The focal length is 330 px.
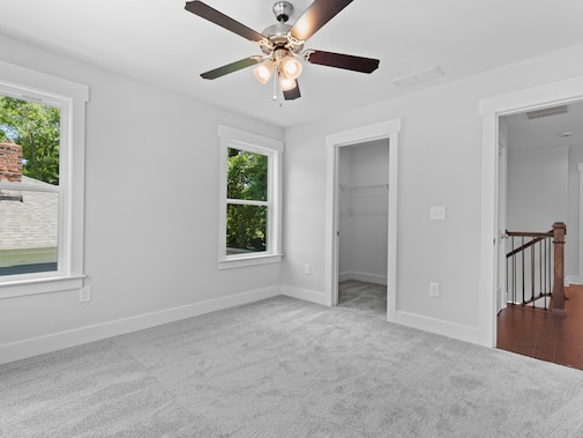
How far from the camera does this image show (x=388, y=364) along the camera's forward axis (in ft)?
8.46

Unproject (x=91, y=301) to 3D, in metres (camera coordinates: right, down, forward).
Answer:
(-1.80, 0.74, 2.82)

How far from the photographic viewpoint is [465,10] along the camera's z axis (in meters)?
2.17

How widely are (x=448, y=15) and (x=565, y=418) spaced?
252 centimetres

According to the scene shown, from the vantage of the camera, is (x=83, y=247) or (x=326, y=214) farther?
(x=326, y=214)

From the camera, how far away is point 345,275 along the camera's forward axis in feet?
20.1

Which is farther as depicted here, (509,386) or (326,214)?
(326,214)

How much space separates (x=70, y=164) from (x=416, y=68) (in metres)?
3.12

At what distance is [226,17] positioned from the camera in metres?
1.64

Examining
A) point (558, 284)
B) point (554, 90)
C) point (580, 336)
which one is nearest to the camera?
point (554, 90)

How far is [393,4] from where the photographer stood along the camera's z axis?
6.83 ft

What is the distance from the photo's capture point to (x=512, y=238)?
5548mm

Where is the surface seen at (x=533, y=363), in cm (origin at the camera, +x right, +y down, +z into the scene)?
(187, 112, 269)

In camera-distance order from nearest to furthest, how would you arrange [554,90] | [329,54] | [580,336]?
[329,54] → [554,90] → [580,336]

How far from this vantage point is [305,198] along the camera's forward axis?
179 inches

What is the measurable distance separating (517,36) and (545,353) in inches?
100.0

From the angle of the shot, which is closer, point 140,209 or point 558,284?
point 140,209

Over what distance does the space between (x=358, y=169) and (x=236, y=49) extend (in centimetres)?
399

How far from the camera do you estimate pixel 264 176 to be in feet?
15.5

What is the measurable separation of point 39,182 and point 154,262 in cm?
124

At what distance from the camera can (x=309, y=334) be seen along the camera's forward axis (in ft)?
10.4

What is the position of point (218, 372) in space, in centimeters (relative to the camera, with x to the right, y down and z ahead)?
(-53, 110, 233)

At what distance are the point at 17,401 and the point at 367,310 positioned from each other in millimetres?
3392
